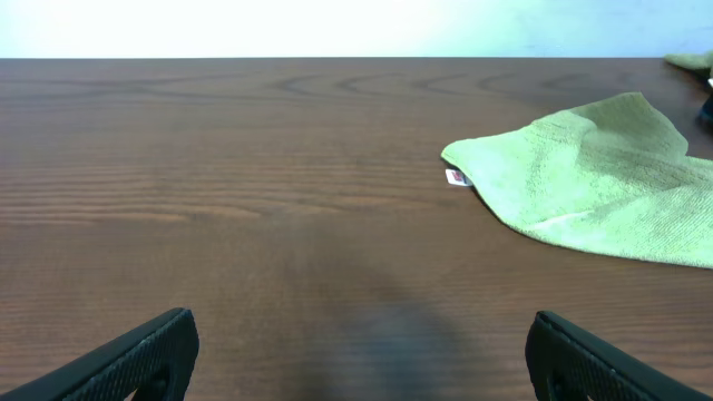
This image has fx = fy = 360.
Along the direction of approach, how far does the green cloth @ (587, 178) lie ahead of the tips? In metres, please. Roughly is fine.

0.28m

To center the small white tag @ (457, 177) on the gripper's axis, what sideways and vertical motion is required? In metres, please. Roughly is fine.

0.10m to the right / 0.07m down

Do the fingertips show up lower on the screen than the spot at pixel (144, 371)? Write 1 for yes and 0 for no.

0

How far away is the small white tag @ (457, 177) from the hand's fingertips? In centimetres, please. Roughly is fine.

30cm

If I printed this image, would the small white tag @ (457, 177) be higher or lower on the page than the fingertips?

higher

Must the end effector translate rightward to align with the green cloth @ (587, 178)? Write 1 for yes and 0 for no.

1

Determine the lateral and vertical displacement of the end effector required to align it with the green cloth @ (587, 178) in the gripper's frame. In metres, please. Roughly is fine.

0.24m to the right / 0.07m down

